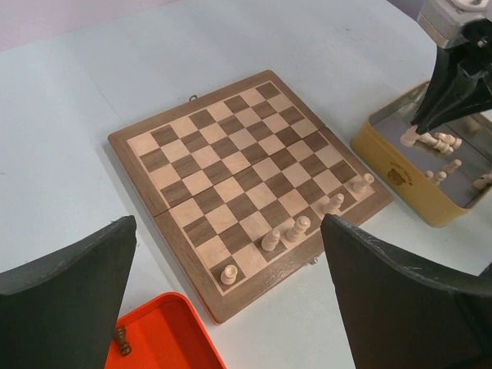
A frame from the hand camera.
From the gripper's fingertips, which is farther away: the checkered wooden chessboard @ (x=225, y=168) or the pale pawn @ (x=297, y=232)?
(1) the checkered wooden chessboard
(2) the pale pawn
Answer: 1
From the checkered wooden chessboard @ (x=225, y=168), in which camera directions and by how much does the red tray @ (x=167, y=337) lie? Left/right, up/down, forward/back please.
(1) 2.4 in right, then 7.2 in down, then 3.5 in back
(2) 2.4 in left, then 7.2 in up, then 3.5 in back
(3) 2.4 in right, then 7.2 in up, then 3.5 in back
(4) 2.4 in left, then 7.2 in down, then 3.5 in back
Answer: 4
